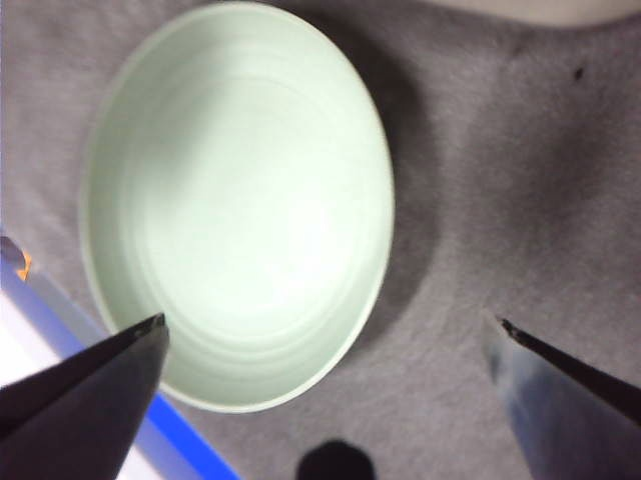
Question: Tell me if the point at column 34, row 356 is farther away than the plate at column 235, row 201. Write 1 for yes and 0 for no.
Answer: 1

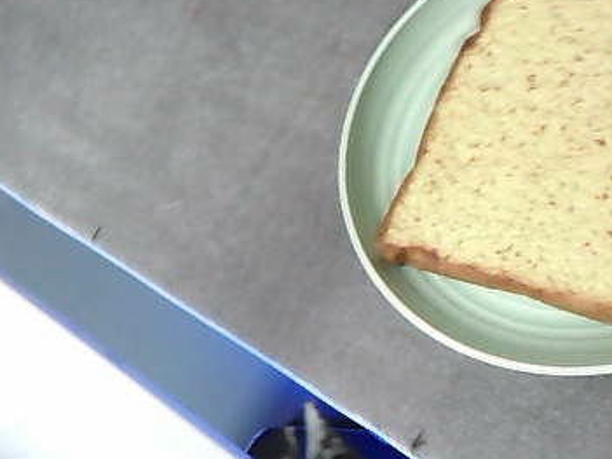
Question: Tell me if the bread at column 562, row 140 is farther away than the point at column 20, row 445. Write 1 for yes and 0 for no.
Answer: 0

